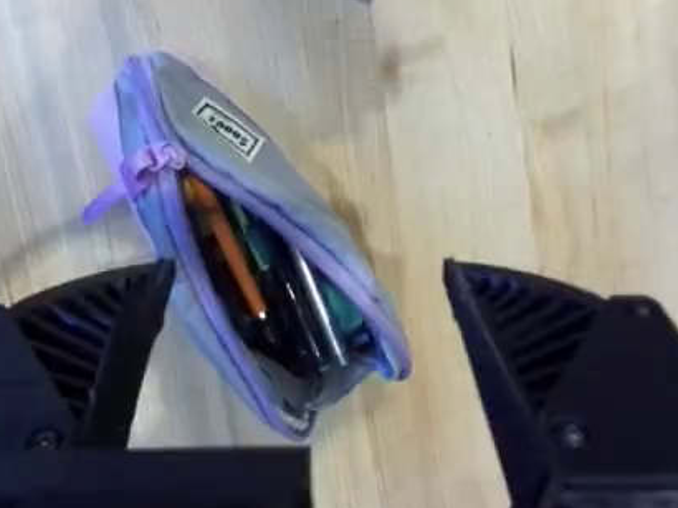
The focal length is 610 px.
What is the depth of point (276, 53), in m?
0.368
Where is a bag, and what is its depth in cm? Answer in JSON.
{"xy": [184, 146], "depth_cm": 27.9}
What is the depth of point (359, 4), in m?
0.373
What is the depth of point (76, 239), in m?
0.359
